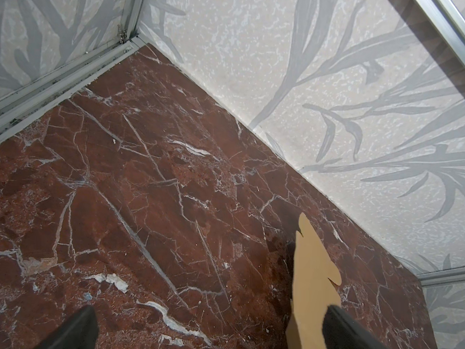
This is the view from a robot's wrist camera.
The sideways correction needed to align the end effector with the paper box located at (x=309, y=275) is 209mm to the right.
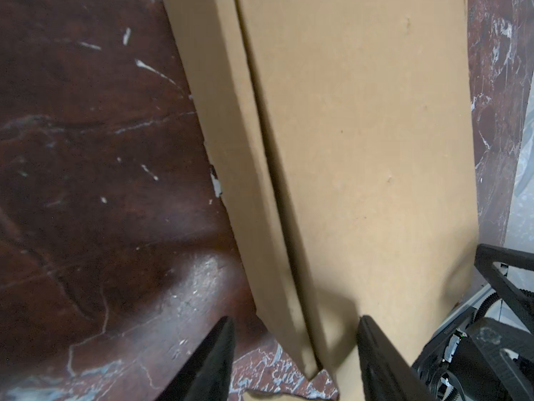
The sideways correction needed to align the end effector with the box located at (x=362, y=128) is 27mm to the right.
